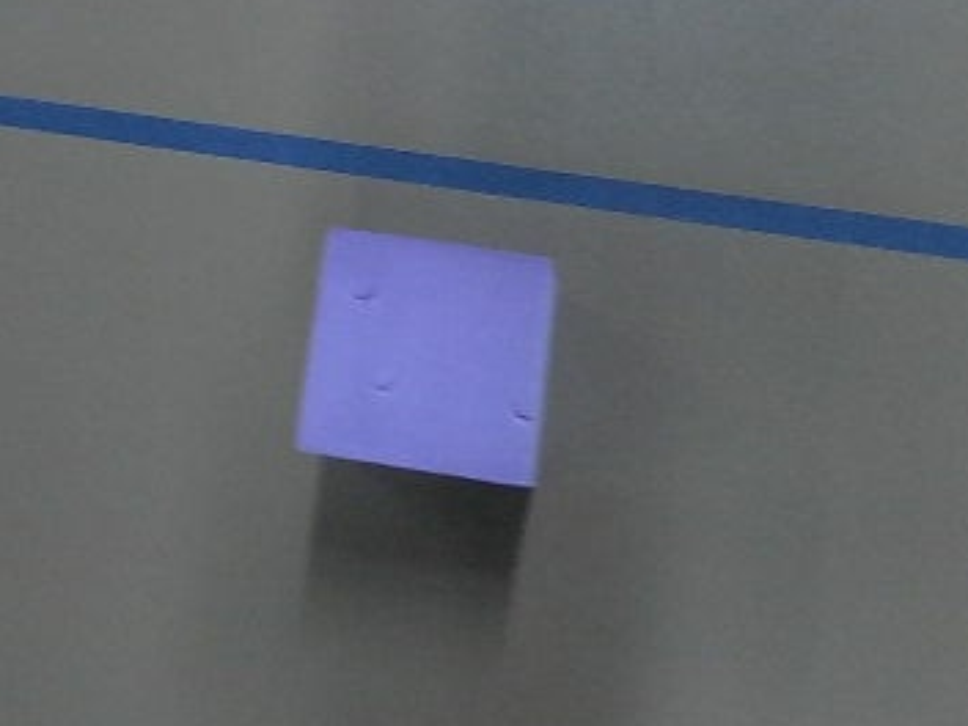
- Quick check: width of the purple block? Measure in m. Roughly is fine.
- Approx. 0.06 meters
- What's the range from the camera to the purple block? Measure in m. Roughly is fine.
- Approx. 0.33 meters
